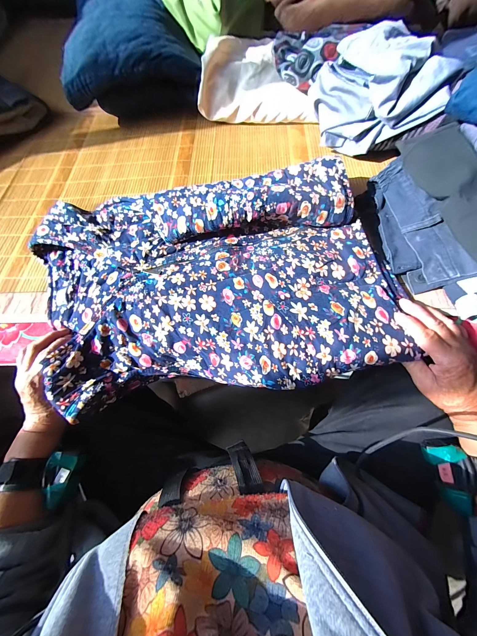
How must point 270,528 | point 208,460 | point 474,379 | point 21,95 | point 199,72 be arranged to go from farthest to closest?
point 21,95
point 199,72
point 208,460
point 474,379
point 270,528

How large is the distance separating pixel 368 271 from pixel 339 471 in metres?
0.28

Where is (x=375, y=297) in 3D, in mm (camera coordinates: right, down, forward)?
(193, -29, 320)

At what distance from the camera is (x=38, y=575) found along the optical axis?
0.26 meters

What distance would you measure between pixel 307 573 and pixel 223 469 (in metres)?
0.17

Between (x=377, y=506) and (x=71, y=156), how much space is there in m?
0.85

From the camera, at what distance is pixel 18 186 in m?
0.47

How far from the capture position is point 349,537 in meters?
0.20

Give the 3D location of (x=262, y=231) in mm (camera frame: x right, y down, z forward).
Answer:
(40, -146, 384)

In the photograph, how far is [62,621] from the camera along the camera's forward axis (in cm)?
16.8

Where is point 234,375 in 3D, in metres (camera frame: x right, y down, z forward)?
(-0.007, 0.086, 0.336)

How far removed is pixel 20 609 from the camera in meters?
0.23

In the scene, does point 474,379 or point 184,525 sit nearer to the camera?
point 184,525

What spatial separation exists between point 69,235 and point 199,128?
15.62 inches

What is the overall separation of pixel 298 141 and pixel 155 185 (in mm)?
325

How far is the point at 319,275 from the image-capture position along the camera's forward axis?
0.33 meters

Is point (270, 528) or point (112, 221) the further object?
point (112, 221)

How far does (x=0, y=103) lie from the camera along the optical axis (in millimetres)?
511

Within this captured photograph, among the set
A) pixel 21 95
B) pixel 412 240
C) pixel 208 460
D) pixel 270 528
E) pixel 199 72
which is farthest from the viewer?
pixel 21 95

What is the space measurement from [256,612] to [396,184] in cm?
54.1

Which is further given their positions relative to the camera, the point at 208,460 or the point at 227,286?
the point at 208,460

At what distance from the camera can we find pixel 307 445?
0.38 metres

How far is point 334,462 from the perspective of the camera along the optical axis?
0.32 meters
